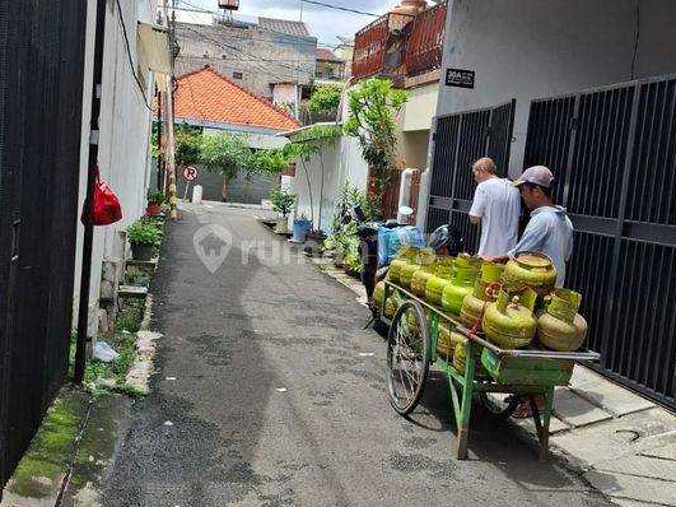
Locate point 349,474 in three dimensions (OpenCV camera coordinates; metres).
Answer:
(0.07, 1.37, 5.01)

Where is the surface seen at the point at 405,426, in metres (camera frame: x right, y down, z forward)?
(0.50, 1.29, 6.06)

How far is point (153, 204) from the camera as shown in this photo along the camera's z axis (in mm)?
22785

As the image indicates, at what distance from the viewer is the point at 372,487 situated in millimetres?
4833

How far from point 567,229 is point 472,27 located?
18.7 ft

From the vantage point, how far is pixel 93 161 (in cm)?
591

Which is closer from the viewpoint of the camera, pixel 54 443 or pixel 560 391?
pixel 54 443

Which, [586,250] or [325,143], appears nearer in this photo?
[586,250]

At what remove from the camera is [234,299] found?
11.2m

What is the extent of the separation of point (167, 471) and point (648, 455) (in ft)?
10.6

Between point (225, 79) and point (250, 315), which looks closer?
point (250, 315)

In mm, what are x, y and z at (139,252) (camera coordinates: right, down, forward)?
(-3358, -11, 13541)

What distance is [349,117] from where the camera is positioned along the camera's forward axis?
16.1 meters

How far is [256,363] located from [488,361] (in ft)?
10.2

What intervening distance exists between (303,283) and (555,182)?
6.08m

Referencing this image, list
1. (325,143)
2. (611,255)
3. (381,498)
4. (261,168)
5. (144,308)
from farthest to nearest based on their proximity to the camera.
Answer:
(261,168), (325,143), (144,308), (611,255), (381,498)

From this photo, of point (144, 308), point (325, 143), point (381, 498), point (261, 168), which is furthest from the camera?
point (261, 168)

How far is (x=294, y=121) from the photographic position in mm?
43032

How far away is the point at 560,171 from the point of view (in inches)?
321

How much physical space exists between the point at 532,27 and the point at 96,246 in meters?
6.80

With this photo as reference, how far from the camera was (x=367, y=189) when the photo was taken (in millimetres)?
16235

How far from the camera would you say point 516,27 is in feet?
37.0

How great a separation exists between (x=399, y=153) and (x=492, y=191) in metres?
8.25
